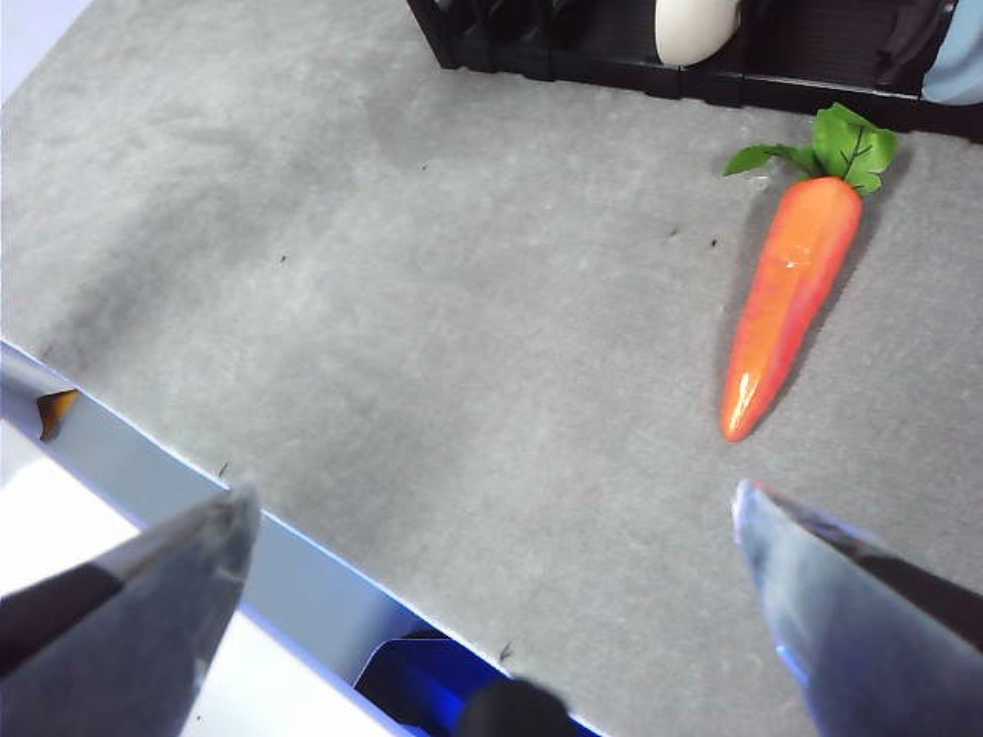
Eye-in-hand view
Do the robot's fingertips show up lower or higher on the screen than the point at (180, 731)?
higher
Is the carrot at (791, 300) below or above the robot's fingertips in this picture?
above
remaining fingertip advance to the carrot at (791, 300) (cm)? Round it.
21 cm
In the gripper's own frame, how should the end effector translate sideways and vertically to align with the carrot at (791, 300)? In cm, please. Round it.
right 14 cm, then down 2 cm
